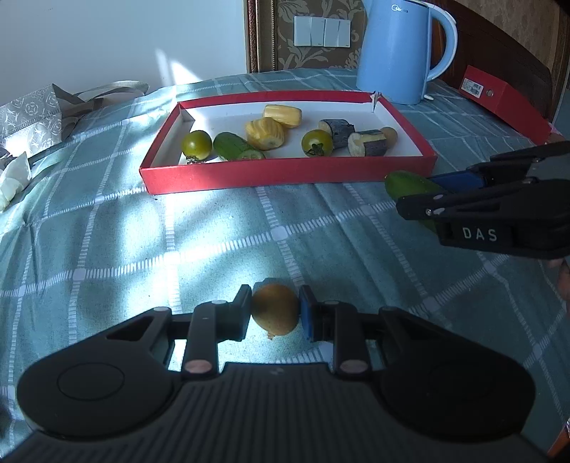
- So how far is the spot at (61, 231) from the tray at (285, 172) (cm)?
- around 25.0 cm
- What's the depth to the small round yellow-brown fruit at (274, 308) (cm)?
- around 13.6 cm
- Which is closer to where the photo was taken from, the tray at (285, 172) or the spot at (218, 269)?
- the spot at (218, 269)
